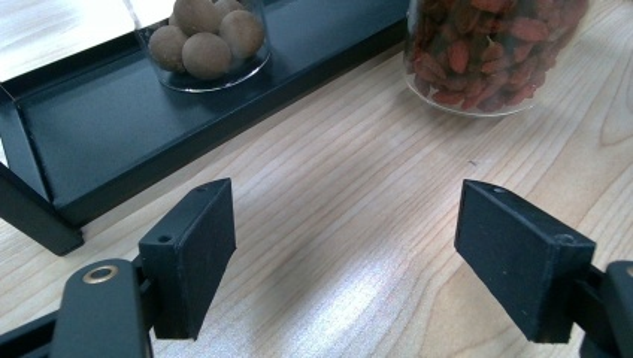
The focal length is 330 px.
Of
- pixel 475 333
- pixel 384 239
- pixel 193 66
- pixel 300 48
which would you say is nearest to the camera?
pixel 475 333

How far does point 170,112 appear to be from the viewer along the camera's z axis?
6.14 inches

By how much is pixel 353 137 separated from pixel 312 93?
0.134 feet

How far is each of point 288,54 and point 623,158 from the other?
0.539 ft

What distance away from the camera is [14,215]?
0.109m

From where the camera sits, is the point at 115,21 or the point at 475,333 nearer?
the point at 475,333

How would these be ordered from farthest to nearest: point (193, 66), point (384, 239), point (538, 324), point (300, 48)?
point (300, 48) → point (193, 66) → point (384, 239) → point (538, 324)

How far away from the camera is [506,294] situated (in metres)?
0.073

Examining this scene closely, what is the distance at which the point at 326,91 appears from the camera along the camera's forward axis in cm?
18.1

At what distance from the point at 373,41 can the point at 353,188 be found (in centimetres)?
9.6

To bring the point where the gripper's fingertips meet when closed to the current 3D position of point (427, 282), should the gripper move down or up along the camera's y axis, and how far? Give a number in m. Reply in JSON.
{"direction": "down", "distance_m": 0.029}

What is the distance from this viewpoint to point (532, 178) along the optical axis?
136mm

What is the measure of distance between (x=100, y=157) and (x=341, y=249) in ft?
0.367

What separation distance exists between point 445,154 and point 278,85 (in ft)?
0.282

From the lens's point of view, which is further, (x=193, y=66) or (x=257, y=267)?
(x=193, y=66)

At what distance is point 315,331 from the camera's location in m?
0.106

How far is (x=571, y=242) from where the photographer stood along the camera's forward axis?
5.8 cm

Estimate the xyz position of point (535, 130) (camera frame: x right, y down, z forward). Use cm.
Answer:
(10.3, -2.3, 15.2)

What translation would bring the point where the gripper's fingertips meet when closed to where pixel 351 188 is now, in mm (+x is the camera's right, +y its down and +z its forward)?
(5, -3, 26)

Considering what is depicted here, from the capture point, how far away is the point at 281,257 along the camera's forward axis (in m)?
0.123

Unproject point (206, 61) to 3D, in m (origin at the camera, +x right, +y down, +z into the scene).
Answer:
(-0.051, -0.055, 0.150)

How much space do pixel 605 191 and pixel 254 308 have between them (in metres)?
0.144

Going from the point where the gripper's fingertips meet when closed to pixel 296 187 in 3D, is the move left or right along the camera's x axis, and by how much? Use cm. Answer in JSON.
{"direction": "left", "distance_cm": 1.8}

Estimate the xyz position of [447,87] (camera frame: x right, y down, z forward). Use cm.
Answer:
(5.7, -4.0, 14.1)

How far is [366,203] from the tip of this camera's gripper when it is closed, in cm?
2.4

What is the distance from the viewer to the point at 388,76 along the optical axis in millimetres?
185

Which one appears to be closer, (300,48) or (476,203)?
(476,203)
